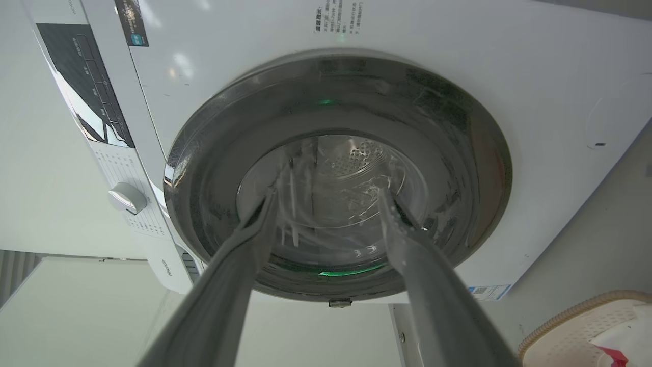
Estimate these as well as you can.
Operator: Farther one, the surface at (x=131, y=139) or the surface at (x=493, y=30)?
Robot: The surface at (x=131, y=139)
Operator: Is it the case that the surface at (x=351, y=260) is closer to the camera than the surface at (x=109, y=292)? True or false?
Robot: True
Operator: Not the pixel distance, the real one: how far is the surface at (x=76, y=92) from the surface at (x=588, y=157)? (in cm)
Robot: 74.9 cm
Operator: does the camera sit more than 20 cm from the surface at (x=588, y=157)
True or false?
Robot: True
